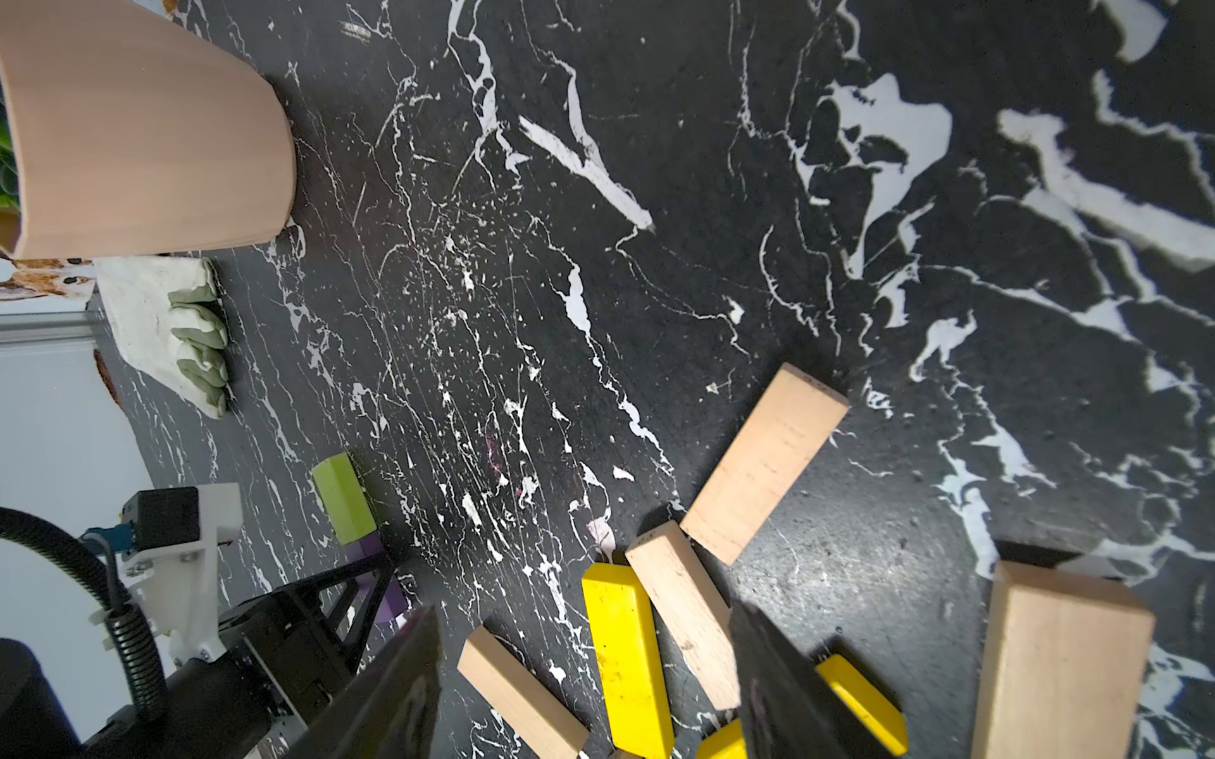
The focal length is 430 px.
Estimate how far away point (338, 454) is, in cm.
33.2
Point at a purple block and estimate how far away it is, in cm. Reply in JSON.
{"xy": [394, 604], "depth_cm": 30.9}
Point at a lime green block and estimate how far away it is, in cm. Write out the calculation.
Position in the image: (335, 478)
Opposite edges: (326, 459), (360, 538)
Size in pixels = √((360 − 326)² + (538 − 459)²) = 86 px
Physical size ≈ 5.9 cm
Depth = focal length × physical size ÷ size in pixels = 430 × 5.9 ÷ 86 = 29.5 cm
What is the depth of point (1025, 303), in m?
0.125
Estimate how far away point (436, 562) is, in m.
0.295
